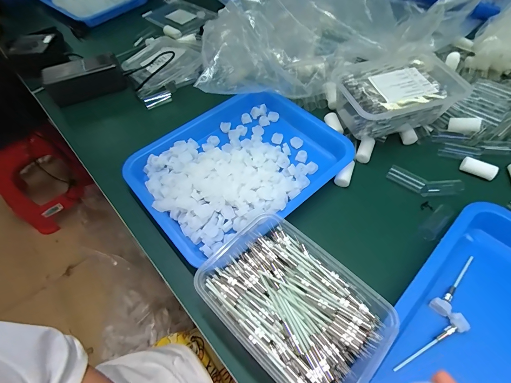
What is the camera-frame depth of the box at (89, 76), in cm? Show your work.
Edges: (44, 88), (121, 66)
Real span across the view ≈ 14.6 cm
Span in the image = sqrt((121 - 44)^2 + (88 - 66)^2) = 80 px
Focal length ≈ 280 px
Distance = focal length * real span / span in the image = 280 * 14.6 / 80 = 51.1 cm
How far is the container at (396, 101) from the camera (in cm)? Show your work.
Edges: (336, 106), (473, 89)
Real span across the view ≈ 21.4 cm
Span in the image = sqrt((473 - 336)^2 + (106 - 89)^2) = 138 px
Distance = focal length * real span / span in the image = 280 * 21.4 / 138 = 43.4 cm
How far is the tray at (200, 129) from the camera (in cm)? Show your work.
Edges: (153, 218), (320, 120)
Real span across the view ≈ 28.3 cm
Span in the image = sqrt((320 - 153)^2 + (218 - 120)^2) = 194 px
Distance = focal length * real span / span in the image = 280 * 28.3 / 194 = 40.8 cm
